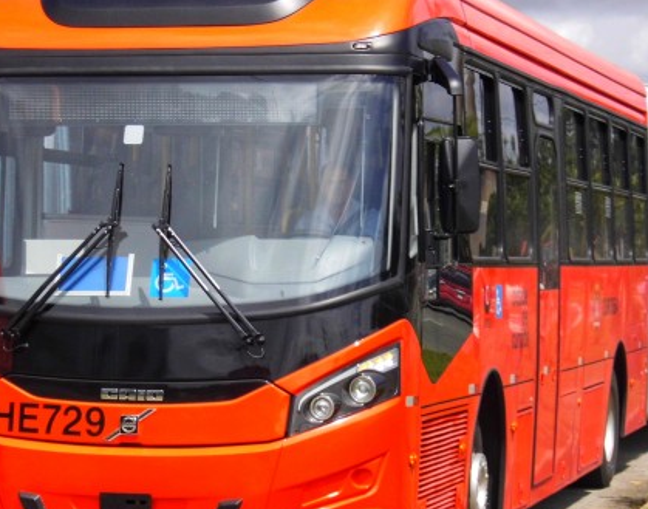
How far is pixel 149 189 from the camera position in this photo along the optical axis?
9310 mm

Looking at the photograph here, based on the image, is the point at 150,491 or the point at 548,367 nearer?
the point at 150,491

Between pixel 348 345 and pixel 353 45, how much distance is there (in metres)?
1.50

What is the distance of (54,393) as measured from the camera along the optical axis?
9.18m

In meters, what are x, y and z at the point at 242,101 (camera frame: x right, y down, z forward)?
(-0.40, -0.75, 9.36)

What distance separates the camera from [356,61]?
9362mm

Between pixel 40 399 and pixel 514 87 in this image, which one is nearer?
pixel 40 399

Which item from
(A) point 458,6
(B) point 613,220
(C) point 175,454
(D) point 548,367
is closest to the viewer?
(C) point 175,454

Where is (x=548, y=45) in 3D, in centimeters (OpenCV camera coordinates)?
(158, -147, 1341)

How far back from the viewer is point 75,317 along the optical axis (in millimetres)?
9186

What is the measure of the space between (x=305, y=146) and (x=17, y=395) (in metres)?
1.85

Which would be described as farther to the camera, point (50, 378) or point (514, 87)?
point (514, 87)

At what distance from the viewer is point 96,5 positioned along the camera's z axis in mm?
9702

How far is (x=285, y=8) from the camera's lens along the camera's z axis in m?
9.47

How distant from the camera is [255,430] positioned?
895 cm

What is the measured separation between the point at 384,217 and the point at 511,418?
2704 millimetres

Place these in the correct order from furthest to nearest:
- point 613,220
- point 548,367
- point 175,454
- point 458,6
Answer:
point 613,220
point 548,367
point 458,6
point 175,454

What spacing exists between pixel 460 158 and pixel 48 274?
2132 millimetres

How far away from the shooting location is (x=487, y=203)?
11313 mm

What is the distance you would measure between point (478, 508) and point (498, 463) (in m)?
0.52

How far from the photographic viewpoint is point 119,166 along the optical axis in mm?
9384

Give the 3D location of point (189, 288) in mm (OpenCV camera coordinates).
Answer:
(-645, 163, 9118)

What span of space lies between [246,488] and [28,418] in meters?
1.14
